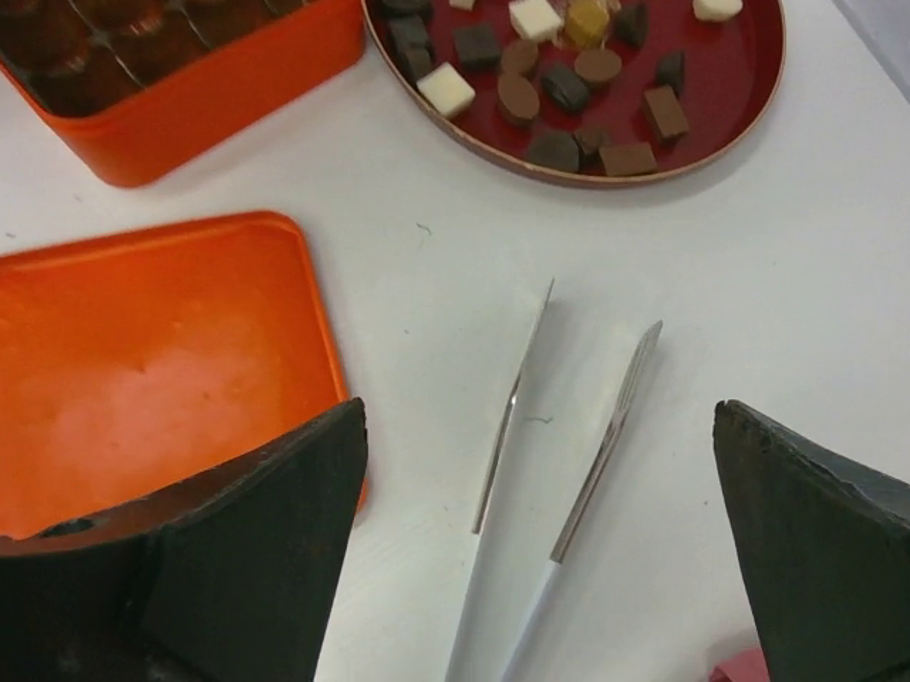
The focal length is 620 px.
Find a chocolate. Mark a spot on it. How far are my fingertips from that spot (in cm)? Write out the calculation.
Where the fingertips would meet: pixel (537, 412), depth ≈ 15.0 cm
Chocolate: pixel (661, 107), depth ≈ 41.1 cm
Forward = object depth − fingertip depth = 41.1 − 15.0 = 26.1 cm
Right of the fingertips ≈ 8.0 cm
Down from the fingertips ≈ -17.5 cm
Total distance = √(forward² + right² + down²) = √(26.1² + 8.0² + (-17.5)²) = 32.4 cm
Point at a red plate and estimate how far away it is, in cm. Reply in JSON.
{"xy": [737, 49], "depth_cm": 45.5}
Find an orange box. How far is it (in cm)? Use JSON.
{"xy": [159, 127], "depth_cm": 32.3}
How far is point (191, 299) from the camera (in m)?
0.336
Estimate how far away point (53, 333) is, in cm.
31.7
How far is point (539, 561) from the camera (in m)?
0.336
